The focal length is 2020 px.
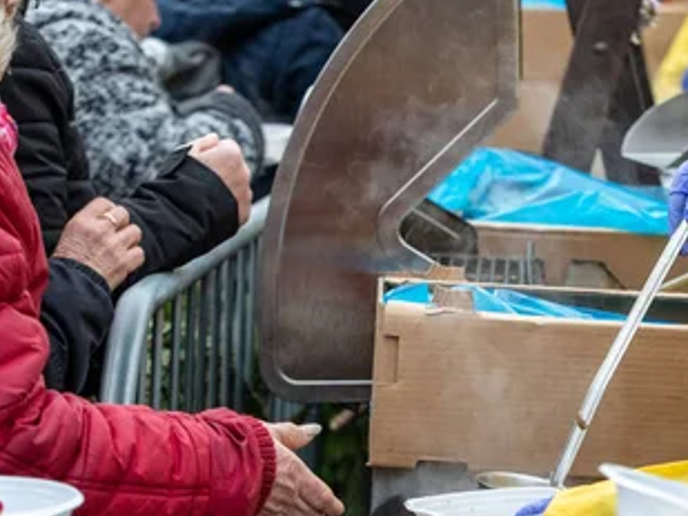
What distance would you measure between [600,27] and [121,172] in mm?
1581

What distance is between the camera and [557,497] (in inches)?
108

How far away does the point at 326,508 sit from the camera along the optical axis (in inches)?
121

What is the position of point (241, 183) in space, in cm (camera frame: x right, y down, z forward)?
(-21, -15, 422)

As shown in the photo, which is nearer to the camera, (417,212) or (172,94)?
(417,212)

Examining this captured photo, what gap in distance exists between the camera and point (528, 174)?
5156 mm

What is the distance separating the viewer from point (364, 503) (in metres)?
4.64

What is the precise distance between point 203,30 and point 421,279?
2.40 m

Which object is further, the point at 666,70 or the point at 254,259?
the point at 666,70

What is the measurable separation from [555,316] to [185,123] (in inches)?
52.5

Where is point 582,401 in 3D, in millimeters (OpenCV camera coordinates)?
(426, 257, 3598)

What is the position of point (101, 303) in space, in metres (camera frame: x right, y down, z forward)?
(-0.43, 0.08, 3.59)

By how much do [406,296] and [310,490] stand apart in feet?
3.04

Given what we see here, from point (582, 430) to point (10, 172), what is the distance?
3.92ft

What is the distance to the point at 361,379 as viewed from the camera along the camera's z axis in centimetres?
416

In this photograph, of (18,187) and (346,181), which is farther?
(346,181)

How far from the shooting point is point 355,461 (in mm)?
4670

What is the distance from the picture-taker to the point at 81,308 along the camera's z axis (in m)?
3.54

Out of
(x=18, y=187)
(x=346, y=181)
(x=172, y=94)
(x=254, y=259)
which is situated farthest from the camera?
(x=172, y=94)

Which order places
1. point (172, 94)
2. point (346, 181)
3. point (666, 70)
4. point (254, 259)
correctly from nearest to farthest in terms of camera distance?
1. point (346, 181)
2. point (254, 259)
3. point (172, 94)
4. point (666, 70)

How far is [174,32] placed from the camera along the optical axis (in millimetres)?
6283

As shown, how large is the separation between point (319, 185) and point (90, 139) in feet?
2.73

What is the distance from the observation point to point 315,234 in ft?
13.2
